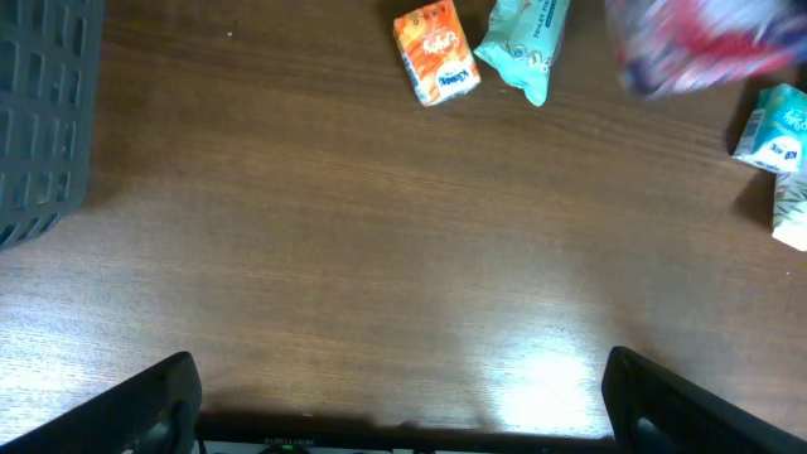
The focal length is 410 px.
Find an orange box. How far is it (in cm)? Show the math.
Location: (430, 37)
Edge pixels: (405, 64), (465, 42)
Apparent span = sqrt((465 - 405)^2 + (64 - 42)^2) = 64 px
True span ≈ 5.4 cm
Distance = focal length * true span / apparent span = 410 * 5.4 / 64 = 34.6 cm
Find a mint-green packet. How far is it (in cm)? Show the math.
Location: (520, 46)
Edge pixels: (486, 36), (555, 53)
Apparent span = sqrt((555 - 486)^2 + (53 - 36)^2) = 71 px
True span ≈ 6.1 cm
Distance = focal length * true span / apparent span = 410 * 6.1 / 71 = 35.2 cm
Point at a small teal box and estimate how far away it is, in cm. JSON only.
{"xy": [774, 134], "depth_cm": 39.5}
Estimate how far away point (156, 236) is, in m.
0.35
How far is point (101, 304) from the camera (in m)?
0.35
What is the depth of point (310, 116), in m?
0.36
